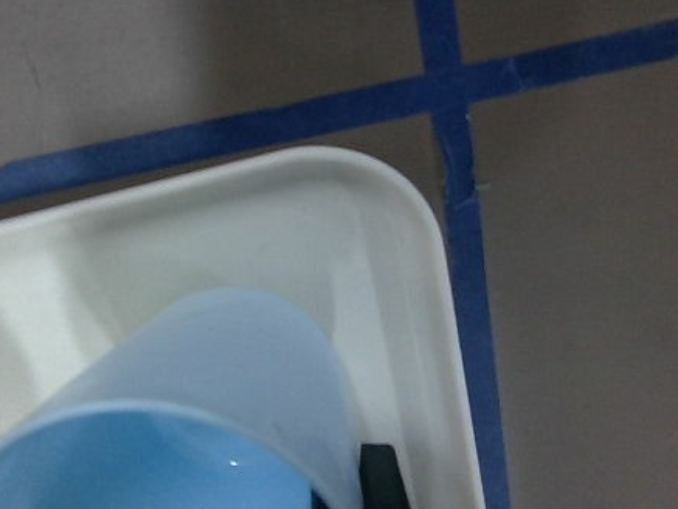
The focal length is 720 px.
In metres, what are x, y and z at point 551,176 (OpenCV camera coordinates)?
(0.060, -0.022, 0.205)

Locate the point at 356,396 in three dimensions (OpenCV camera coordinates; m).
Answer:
(0.005, 0.043, 0.219)

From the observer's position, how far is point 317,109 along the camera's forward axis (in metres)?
0.187

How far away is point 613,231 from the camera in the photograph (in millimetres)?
214

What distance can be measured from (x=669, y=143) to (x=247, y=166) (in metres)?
0.119

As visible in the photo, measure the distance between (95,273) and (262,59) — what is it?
0.074 metres

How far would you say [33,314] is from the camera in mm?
195

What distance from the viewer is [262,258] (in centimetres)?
19.9

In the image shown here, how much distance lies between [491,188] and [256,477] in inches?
4.13

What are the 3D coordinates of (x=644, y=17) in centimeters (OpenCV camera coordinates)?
(8.1, -6.3, 19.2)

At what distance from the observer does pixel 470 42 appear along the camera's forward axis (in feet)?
0.613

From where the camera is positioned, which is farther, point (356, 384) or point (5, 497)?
point (356, 384)

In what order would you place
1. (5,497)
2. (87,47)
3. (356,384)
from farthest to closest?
(356,384), (87,47), (5,497)

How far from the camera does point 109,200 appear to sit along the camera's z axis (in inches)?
7.33

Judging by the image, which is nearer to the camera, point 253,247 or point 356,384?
point 253,247

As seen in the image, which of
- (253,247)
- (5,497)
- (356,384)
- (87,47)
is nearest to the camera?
(5,497)

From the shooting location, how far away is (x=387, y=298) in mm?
208

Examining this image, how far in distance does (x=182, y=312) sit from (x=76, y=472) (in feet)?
0.156

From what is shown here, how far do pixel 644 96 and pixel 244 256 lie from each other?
0.118 meters

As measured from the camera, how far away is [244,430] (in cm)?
12.5

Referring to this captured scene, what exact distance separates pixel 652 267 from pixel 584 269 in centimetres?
2.1

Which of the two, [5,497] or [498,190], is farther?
[498,190]

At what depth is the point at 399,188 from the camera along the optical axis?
19.7 centimetres
